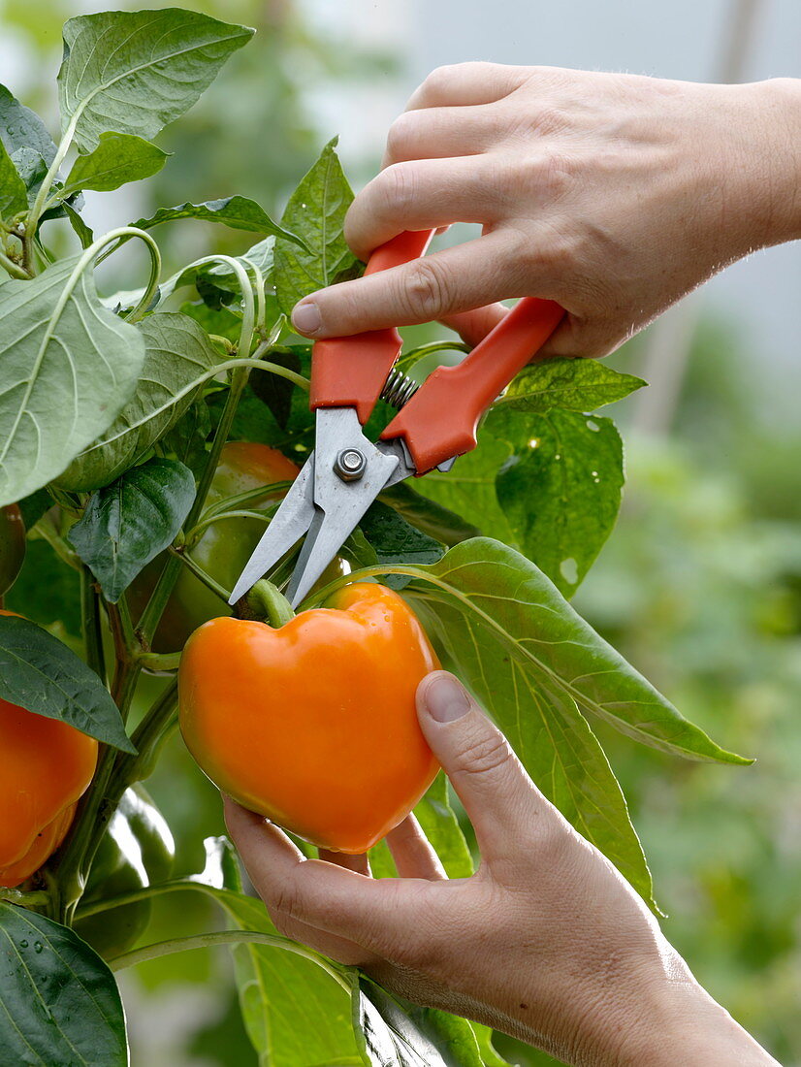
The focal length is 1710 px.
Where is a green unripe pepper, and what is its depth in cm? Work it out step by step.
Pixel: (126, 873)
Edge pixels: (103, 953), (145, 790)
Apparent span = sqrt((145 - 103)^2 + (953 - 790)^2) = 168 px
Actual span: about 6.3 cm
Depth = focal length * actual span / apparent span = 1710 * 6.3 / 168 = 64.1 cm
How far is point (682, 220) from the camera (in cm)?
64.4
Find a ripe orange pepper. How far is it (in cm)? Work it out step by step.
Pixel: (315, 715)
Edge pixels: (187, 644), (432, 779)
Apparent span = sqrt((432 - 187)^2 + (779 - 644)^2) = 280 px
Actual span: about 9.1 cm
Depth = focal length * actual span / apparent span = 1710 * 9.1 / 280 = 55.6 cm
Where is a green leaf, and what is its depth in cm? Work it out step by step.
Pixel: (553, 643)
Edge pixels: (434, 564), (748, 761)
Apparent span = sqrt((748 - 434)^2 + (761 - 564)^2) = 371 px
Actual span: about 12.0 cm
Depth = focal length * actual span / apparent span = 1710 * 12.0 / 371 = 55.3 cm
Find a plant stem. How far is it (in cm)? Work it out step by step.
Pixel: (194, 512)
Edge pixels: (145, 642), (245, 367)
Apparent span = sqrt((245 - 145)^2 + (642 - 367)^2) = 293 px
Actual span: about 9.7 cm
Depth = focal length * actual span / apparent span = 1710 * 9.7 / 293 = 56.6 cm
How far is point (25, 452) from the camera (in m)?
0.49
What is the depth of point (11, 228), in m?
0.55
